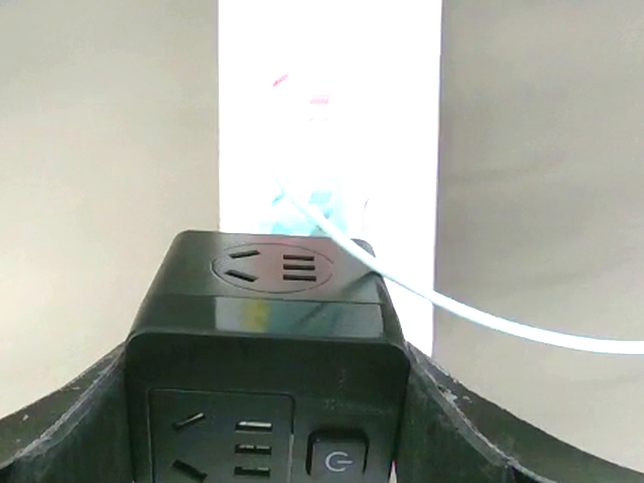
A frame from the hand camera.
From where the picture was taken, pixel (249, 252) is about 15.7 centimeters away.
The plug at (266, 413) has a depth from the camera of 11.9 centimeters.
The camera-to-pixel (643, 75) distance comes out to 24.8 centimeters.
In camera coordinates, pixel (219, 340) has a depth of 11.4 centimeters.
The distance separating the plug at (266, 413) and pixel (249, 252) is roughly 5.0 centimeters.
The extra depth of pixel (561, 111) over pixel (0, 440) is 16.7 centimeters.
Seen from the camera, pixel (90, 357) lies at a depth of 24.4 centimeters.
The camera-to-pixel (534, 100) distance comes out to 24.6 centimeters.
